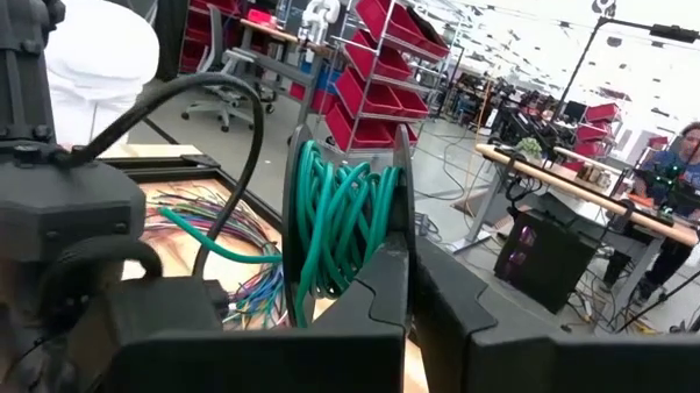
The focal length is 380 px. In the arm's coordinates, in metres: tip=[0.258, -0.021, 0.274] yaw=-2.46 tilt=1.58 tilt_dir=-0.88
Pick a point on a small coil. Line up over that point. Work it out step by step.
Small coil: pixel (340, 221)
Going straight down, the gripper lands at: (410, 249)
Offset right in the image ≈ -0.021 m
Offset up in the image ≈ 0.001 m
Image right, in the arm's axes = (cos(yaw), sin(yaw)) = (cos(-2.46), sin(-2.46)) = (-0.777, -0.630)
Image up, in the arm's axes = (-sin(yaw), cos(yaw)) = (0.630, -0.777)
Move = offset right × image right + offset up × image up = -0.021 × (-0.777, -0.630) + 0.001 × (0.630, -0.777) = (0.017, 0.012) m
New position = tip + move = (0.258, -0.021) + (0.017, 0.012) = (0.275, -0.009) m
Length of the move = √(0.017² + 0.012²) = 0.021 m
Lined up before moving (within 0.02 m)? 0.021 ≥ 0.02, so no
